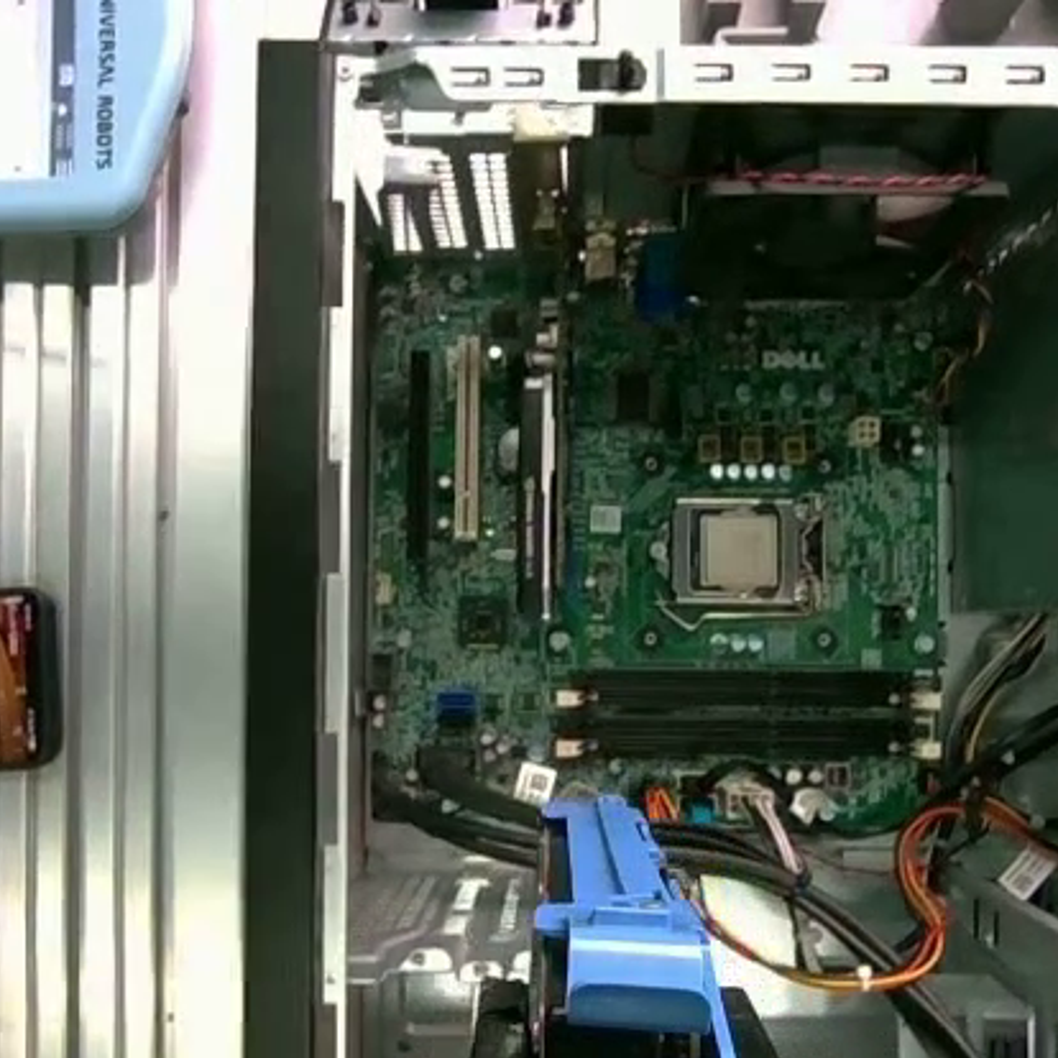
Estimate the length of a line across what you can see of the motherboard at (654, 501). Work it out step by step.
Physical size ≈ 22.4 cm
Opposite edges: (646, 787), (663, 235)
Apparent size = √((663 - 646)² + (787 - 235)²) = 552 px
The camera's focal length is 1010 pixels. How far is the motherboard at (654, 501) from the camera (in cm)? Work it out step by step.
Distance from the camera = focal length × physical size / apparent size = 1010 × 22.4 / 552 = 41.0 cm
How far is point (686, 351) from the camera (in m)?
0.435
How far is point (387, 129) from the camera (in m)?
0.328
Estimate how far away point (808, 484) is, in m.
0.433
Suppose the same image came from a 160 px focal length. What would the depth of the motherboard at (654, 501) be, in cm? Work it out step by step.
Distance from the camera = focal length × physical size / apparent size = 160 × 22.4 / 552 = 6.5 cm
